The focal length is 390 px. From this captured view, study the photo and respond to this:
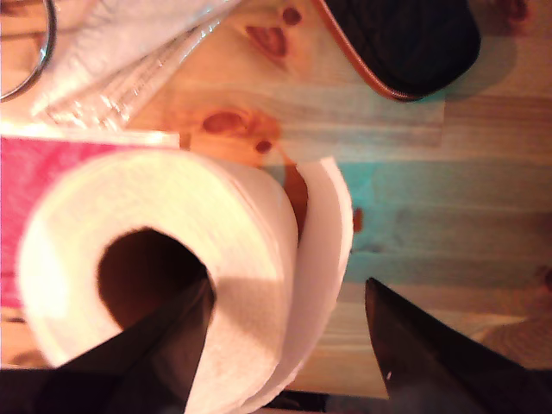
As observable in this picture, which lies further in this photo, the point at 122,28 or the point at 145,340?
the point at 122,28

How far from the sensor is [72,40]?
13.36 inches

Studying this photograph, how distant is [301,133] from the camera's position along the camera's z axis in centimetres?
33.8

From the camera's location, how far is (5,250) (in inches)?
14.17

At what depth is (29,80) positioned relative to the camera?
0.346 metres

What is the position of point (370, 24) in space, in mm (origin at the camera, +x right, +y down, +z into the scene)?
(65, -136, 289)

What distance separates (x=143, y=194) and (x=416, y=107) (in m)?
0.268

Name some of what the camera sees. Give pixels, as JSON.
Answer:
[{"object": "roll", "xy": [165, 260]}]

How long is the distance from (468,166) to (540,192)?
0.210ft

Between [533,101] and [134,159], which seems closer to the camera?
[134,159]

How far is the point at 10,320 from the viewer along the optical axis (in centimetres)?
36.8

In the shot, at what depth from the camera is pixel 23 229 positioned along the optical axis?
35.7cm

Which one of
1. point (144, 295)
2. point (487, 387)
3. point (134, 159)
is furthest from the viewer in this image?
point (144, 295)

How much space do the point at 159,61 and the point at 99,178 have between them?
0.788ft

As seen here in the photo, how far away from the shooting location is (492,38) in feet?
1.057

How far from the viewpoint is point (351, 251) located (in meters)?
0.347

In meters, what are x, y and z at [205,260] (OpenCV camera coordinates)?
(-0.026, 0.018, 0.132)

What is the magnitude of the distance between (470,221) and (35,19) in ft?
1.367
